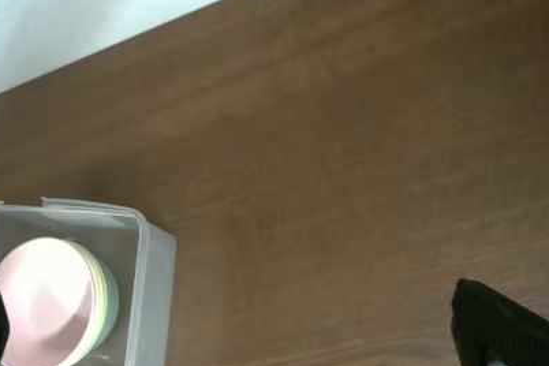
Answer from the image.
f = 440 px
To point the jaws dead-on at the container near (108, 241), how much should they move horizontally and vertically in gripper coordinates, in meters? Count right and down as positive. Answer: [-0.121, 0.221]
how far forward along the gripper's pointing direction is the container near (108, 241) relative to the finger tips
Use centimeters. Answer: 32.0
